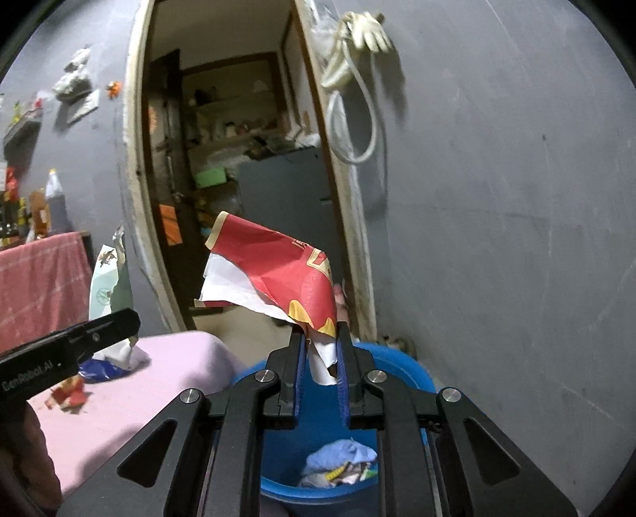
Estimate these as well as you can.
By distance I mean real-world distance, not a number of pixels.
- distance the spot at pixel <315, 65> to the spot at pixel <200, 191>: 1.32 metres
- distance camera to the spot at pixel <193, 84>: 1.53 metres
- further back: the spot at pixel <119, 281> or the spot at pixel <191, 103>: The spot at pixel <191, 103>
